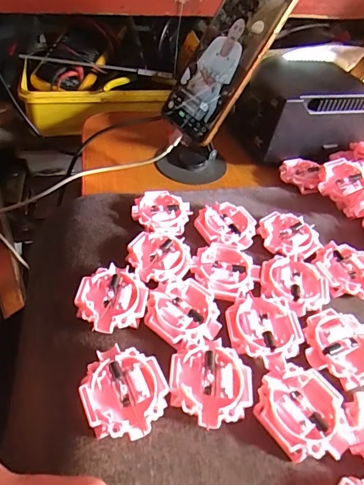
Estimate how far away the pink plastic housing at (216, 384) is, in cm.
26.4
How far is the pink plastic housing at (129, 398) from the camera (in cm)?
25.7
